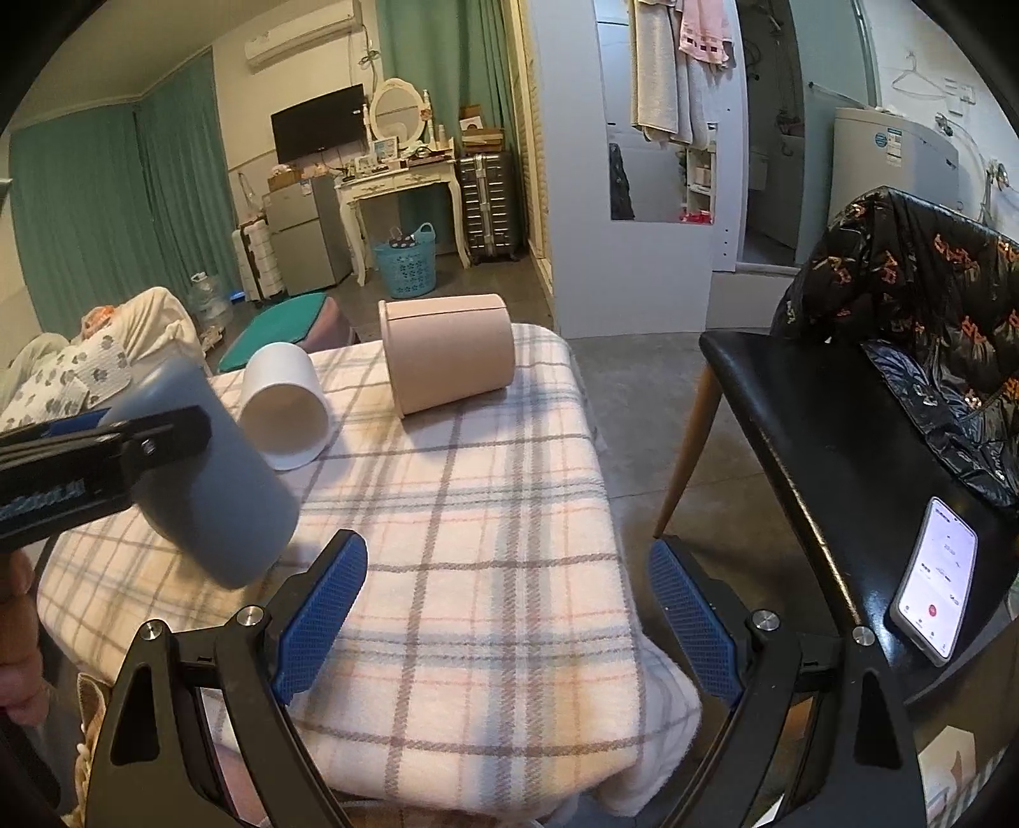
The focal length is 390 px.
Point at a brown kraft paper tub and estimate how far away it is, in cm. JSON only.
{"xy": [451, 349], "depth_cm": 25.3}
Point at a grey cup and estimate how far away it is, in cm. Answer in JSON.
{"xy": [221, 507], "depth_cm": 13.6}
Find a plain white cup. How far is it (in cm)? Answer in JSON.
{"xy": [285, 418], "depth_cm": 24.7}
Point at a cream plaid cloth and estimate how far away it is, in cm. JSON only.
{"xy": [493, 677], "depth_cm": 14.4}
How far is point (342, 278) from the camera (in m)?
2.491
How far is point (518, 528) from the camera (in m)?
0.206
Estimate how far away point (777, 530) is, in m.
0.719
